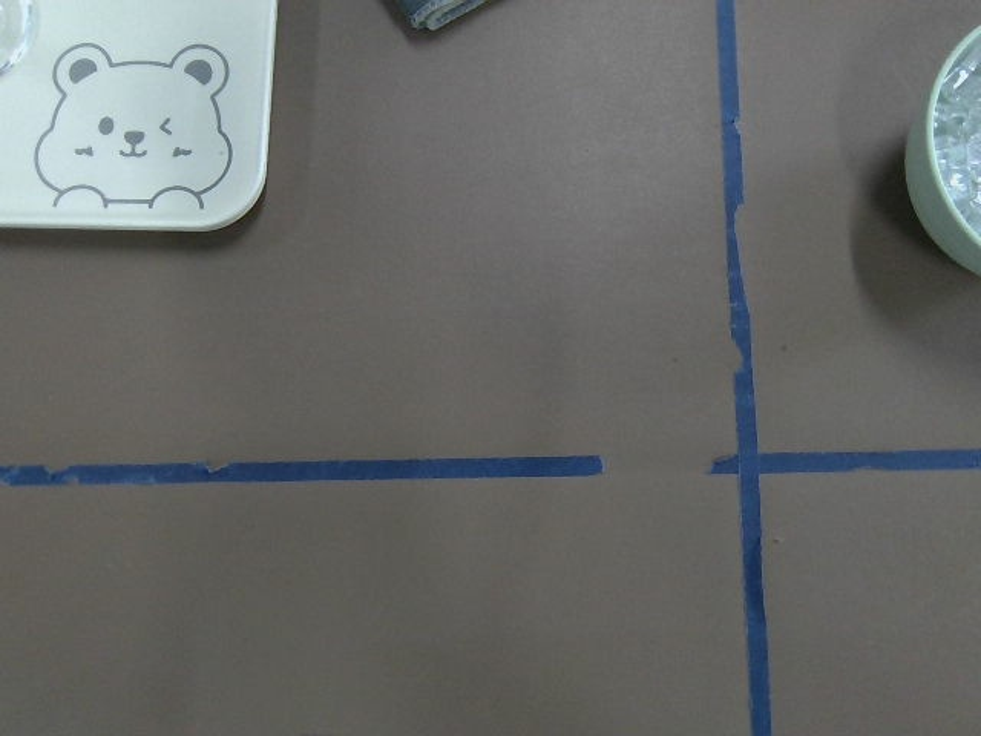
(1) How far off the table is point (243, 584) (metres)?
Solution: 0.000 meters
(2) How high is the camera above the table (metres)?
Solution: 0.353 meters
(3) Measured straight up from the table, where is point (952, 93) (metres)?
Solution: 0.034 meters
